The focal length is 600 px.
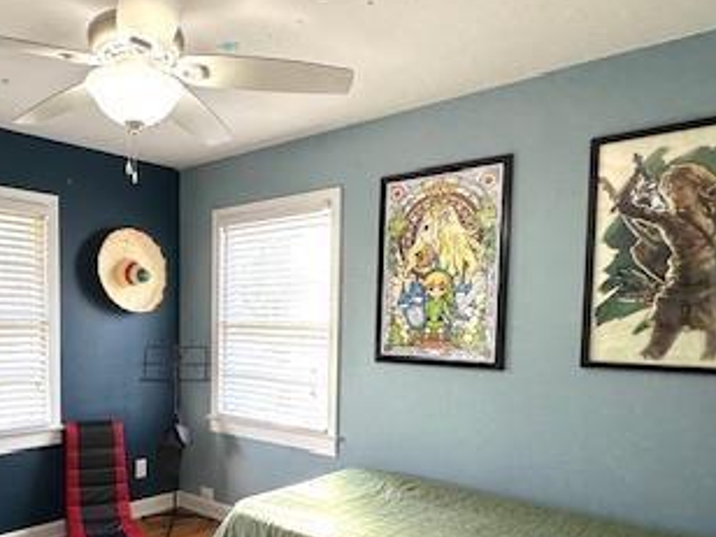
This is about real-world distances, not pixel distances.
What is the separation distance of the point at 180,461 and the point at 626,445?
2.79 metres

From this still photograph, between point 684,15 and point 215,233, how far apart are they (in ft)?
8.64

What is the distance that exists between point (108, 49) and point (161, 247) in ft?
8.43

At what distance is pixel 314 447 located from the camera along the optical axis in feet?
11.5

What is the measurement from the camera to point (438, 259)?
126 inches

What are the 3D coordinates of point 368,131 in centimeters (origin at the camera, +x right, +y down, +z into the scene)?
(0, -71, 349)

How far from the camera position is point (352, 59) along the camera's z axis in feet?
8.75

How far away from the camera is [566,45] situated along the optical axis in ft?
8.91

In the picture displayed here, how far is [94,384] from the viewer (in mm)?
3600

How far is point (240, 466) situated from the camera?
150 inches

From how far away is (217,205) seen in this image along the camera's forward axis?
4050mm

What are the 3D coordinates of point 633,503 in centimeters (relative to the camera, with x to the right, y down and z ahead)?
(108, 98, 261)

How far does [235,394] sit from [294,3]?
98.0 inches

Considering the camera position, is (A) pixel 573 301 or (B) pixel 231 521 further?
(A) pixel 573 301

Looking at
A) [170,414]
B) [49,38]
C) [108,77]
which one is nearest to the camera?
[108,77]

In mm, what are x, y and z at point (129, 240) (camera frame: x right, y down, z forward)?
(-1519, -175, 3765)

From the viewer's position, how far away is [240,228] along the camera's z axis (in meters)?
3.94

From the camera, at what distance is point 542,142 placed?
2966mm

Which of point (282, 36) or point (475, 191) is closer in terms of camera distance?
point (282, 36)

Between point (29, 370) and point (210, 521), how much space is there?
5.31 feet

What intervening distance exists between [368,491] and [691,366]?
4.51 feet

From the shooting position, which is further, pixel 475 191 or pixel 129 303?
pixel 129 303

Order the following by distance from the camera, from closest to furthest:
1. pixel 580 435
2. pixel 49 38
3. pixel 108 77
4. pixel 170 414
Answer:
1. pixel 108 77
2. pixel 49 38
3. pixel 580 435
4. pixel 170 414
